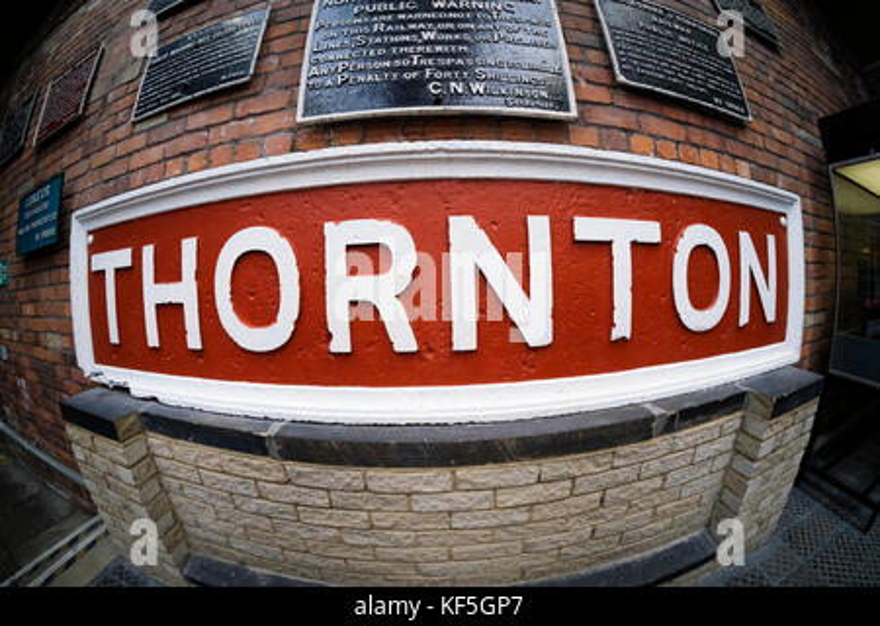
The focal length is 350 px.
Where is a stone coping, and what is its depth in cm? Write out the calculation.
Location: (442, 439)
Opposite edges: (73, 421), (818, 392)
Size in the image = sqrt((818 - 73)^2 + (421 - 392)^2) = 746 px
Actual size ≈ 212.1 cm
Depth = focal length * actual size / size in the image = 350 * 212.1 / 746 = 99.5 cm
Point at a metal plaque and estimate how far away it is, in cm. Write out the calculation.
Location: (202, 63)
Opposite edges: (135, 104), (268, 12)
Size in the image = sqrt((268 - 135)^2 + (104 - 12)^2) = 162 px
Actual size ≈ 56.2 cm
Depth = focal length * actual size / size in the image = 350 * 56.2 / 162 = 121.4 cm
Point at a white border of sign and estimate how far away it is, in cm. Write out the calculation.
Location: (435, 171)
Opposite edges: (71, 288), (798, 276)
Size in the image = sqrt((798 - 71)^2 + (288 - 276)^2) = 727 px
Actual size ≈ 212.1 cm
Depth = focal length * actual size / size in the image = 350 * 212.1 / 727 = 102.1 cm
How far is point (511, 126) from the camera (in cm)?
101.9
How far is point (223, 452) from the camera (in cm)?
105.2
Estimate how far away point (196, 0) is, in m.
1.320
